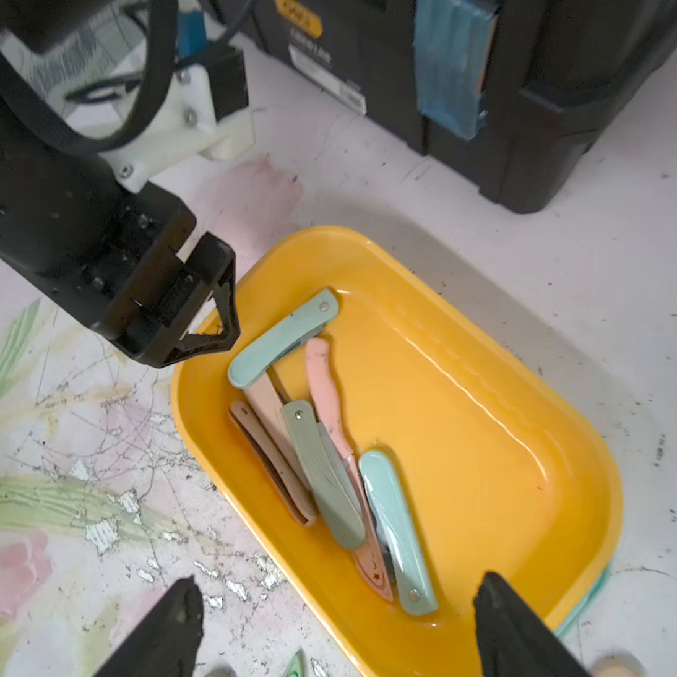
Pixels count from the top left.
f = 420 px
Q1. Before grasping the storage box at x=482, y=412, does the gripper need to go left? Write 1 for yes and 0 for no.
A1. 0

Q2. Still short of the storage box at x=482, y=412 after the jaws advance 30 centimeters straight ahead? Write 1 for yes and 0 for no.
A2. 0

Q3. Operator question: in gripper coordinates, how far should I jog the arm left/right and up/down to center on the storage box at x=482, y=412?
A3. right 9.9 centimeters, then down 6.3 centimeters

